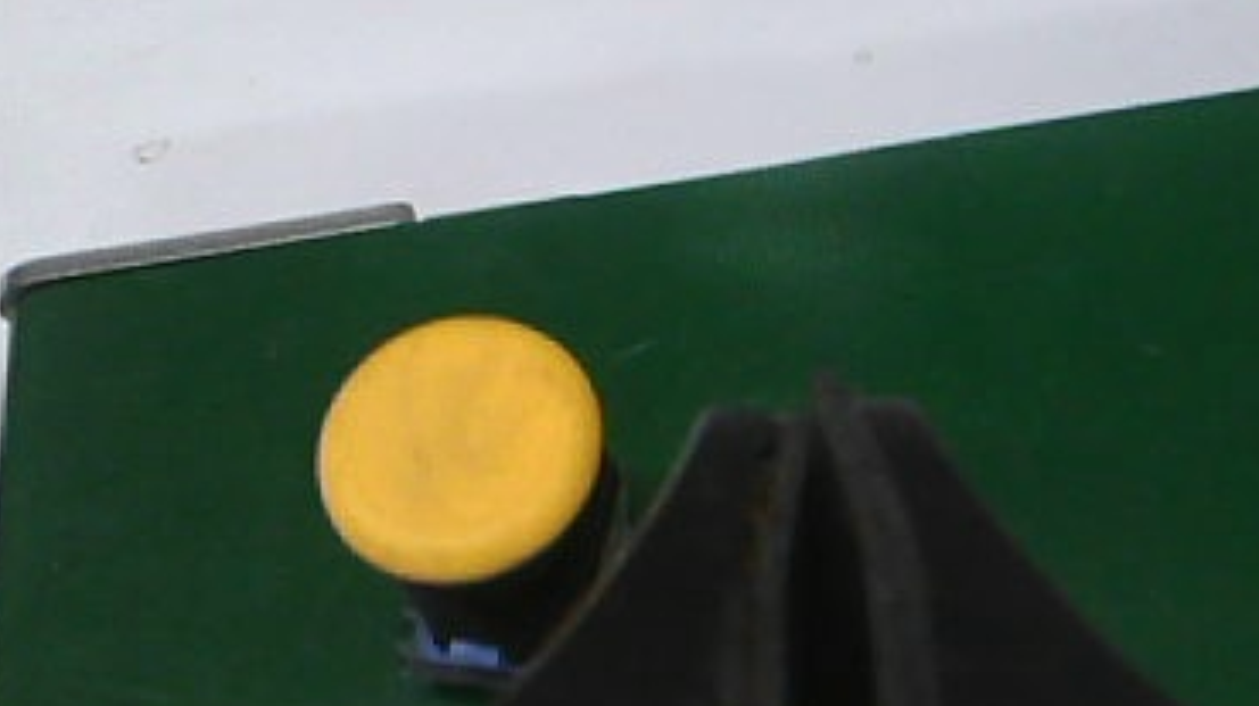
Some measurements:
For the yellow button at pixel column 465, row 431, the width is 1.6 inches.
The distance between the camera and the yellow button at pixel column 465, row 431 comes out to 9.4 inches.
